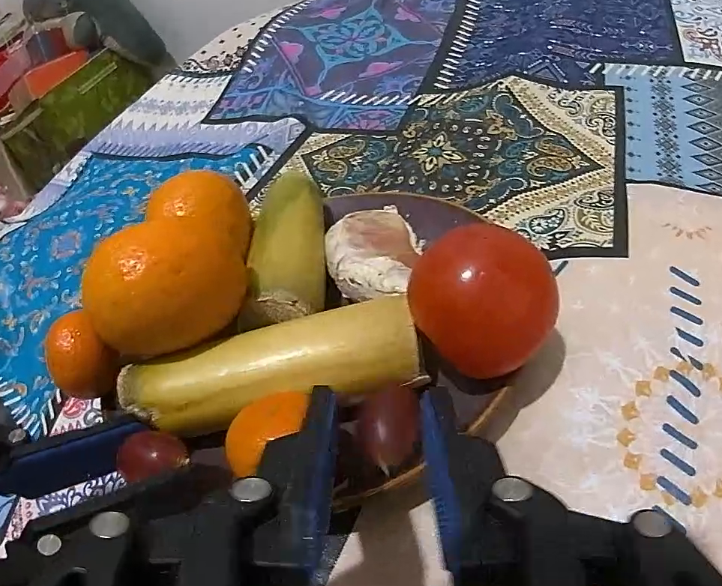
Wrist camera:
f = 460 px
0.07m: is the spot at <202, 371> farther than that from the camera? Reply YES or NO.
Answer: YES.
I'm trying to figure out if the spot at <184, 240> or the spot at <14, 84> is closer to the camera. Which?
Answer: The spot at <184, 240>.
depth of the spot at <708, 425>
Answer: Around 0.121m.
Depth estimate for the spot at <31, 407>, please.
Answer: Around 0.222m.
